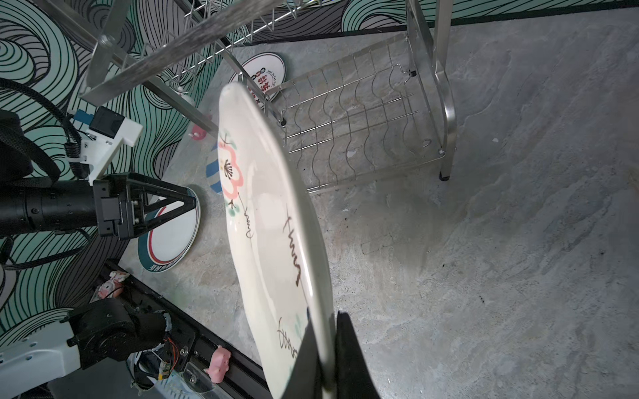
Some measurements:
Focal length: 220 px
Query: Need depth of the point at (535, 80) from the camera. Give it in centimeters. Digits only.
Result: 37.8
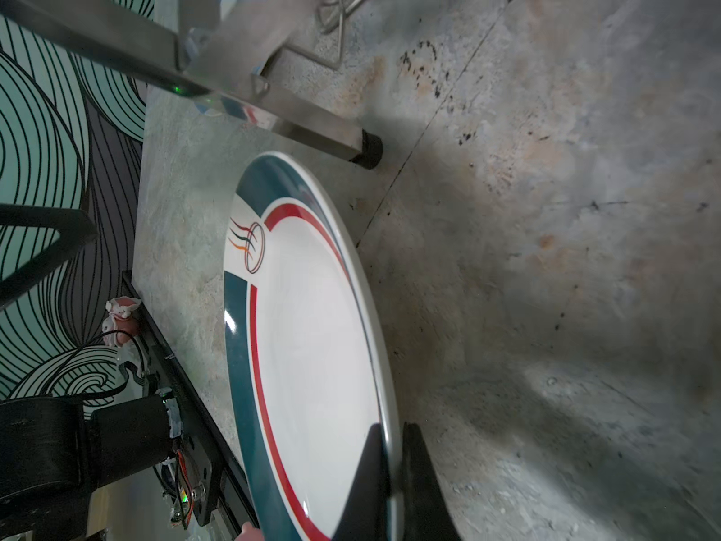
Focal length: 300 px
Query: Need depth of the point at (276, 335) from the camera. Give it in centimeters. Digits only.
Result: 20.2
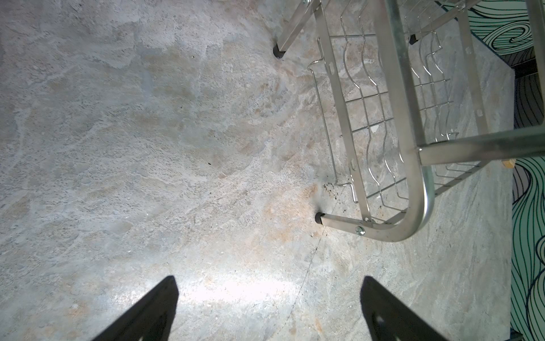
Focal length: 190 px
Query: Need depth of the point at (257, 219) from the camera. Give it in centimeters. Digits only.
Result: 24.4
